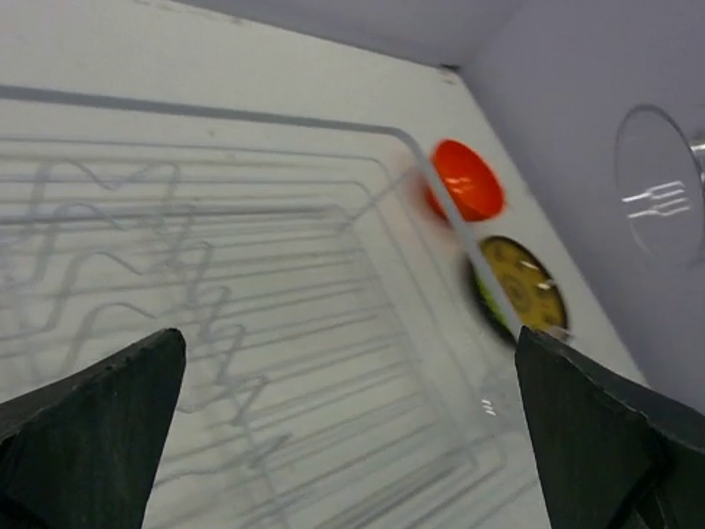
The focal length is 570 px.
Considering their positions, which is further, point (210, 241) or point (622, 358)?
point (622, 358)

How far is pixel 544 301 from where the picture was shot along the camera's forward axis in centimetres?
69.9

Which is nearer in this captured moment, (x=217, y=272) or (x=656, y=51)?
(x=217, y=272)

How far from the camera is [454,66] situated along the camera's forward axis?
0.983m

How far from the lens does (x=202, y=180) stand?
1.630 ft

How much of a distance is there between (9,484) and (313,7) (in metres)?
0.747

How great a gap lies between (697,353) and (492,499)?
47.4cm

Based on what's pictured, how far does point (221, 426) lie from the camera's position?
1.269ft

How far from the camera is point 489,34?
94.0 centimetres

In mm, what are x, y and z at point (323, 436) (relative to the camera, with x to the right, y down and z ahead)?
(-22, 131, 429)

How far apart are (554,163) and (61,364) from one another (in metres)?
0.786

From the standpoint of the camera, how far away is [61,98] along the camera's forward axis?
45.4cm

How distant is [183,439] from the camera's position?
367 mm

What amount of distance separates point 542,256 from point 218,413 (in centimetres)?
55.2

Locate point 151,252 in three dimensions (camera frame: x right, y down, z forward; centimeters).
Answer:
(-15.0, -0.9, 42.9)

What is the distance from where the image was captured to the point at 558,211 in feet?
2.978

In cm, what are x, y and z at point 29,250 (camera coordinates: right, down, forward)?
(-21.1, -0.9, 37.6)

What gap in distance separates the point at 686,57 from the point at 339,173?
531mm

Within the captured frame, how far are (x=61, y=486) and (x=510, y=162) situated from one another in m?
0.890

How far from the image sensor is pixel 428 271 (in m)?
0.616

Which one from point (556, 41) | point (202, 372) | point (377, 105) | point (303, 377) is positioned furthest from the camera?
point (556, 41)

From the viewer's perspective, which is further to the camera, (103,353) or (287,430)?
(287,430)

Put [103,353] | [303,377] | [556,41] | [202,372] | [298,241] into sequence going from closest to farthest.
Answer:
[103,353] → [202,372] → [303,377] → [298,241] → [556,41]
